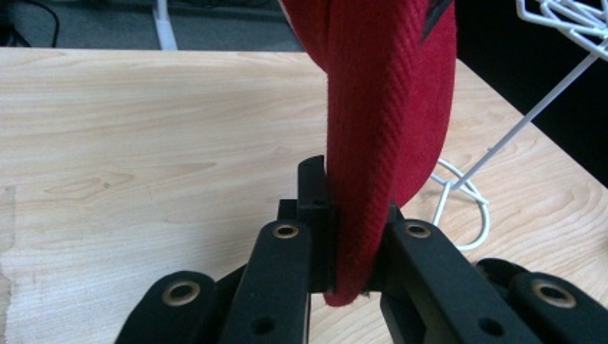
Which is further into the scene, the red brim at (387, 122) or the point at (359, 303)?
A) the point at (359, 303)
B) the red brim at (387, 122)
A) the point at (359, 303)
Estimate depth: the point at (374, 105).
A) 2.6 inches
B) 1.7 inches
A) 2.6 inches
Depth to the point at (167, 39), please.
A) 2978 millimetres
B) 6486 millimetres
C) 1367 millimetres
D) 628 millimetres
C) 1367 millimetres
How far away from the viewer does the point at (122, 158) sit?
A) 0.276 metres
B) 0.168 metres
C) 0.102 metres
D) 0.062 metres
A) 0.276 metres
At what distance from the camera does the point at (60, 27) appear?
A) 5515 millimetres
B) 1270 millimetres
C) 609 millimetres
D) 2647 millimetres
B) 1270 millimetres
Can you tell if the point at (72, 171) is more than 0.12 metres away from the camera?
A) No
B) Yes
B) Yes
